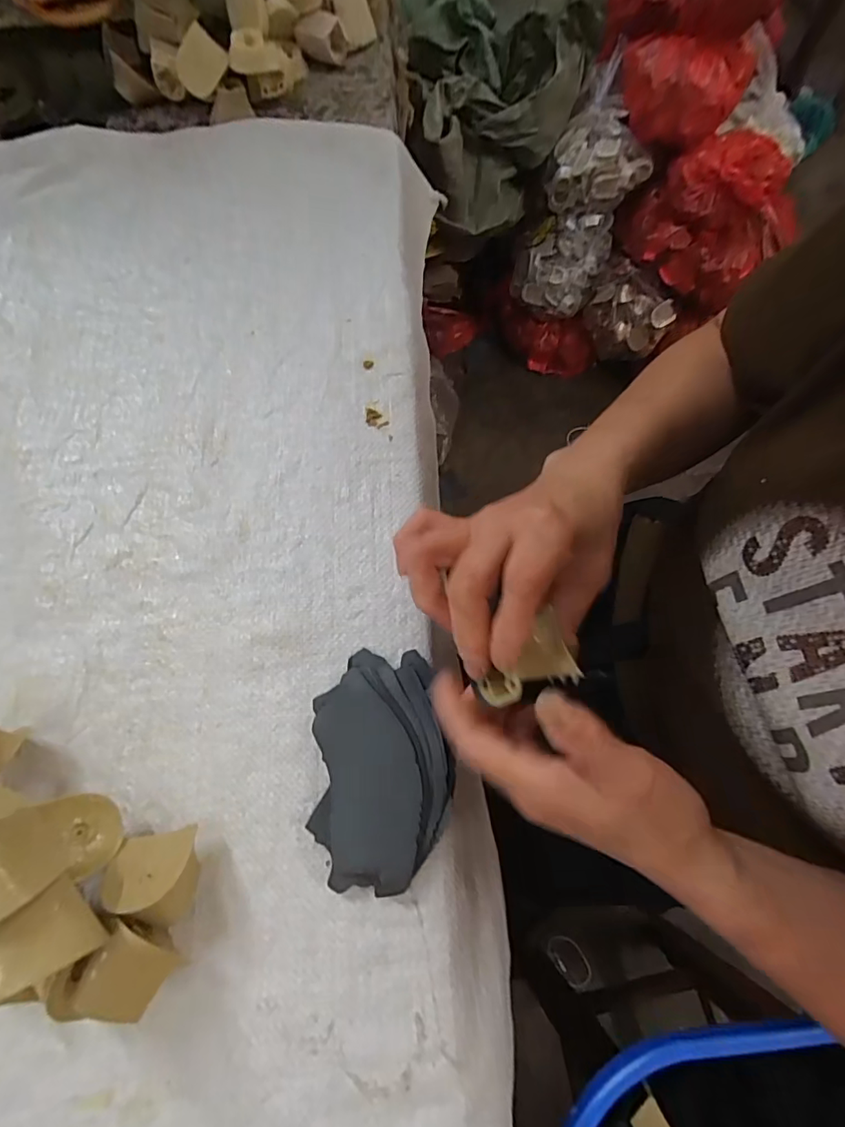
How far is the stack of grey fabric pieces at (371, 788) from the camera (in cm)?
31.1
